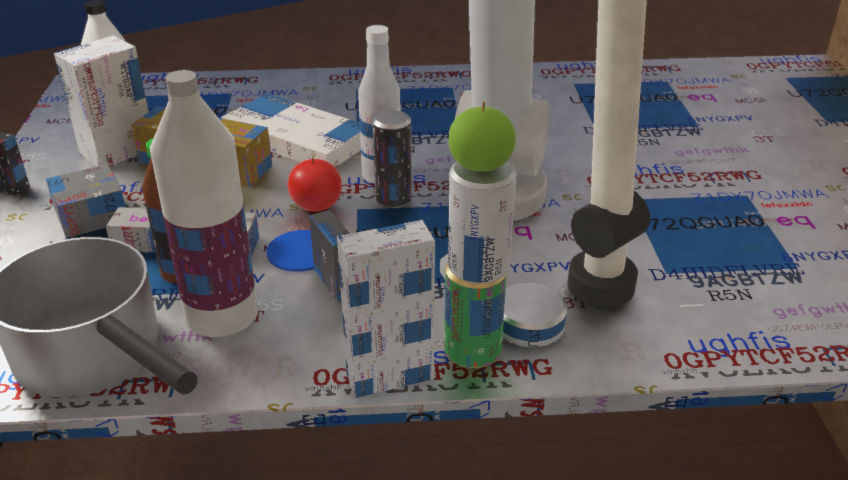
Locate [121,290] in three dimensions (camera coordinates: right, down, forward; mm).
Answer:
(-369, 62, 1058)

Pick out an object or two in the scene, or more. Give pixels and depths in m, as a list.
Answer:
- coaster (292,251): 1.156 m

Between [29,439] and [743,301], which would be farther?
[743,301]

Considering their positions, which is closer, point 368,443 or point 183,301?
point 183,301

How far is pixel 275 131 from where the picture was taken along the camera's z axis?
4.508ft

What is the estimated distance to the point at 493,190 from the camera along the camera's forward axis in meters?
0.837

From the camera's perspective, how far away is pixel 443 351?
1001 millimetres

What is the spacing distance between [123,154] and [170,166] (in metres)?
0.513

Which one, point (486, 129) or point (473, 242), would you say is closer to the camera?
point (486, 129)

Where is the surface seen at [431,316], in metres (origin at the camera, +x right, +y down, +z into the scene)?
(0.008, 0.080, 0.910)

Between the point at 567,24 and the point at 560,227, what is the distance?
8.451 ft

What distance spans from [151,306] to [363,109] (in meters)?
0.432

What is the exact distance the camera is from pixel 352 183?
4.286 feet

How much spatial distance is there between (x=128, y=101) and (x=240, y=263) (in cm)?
48.0

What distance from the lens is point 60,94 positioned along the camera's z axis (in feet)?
5.110

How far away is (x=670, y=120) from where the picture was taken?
4.841ft

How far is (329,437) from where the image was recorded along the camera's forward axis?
1.750 m

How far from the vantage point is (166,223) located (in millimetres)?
951
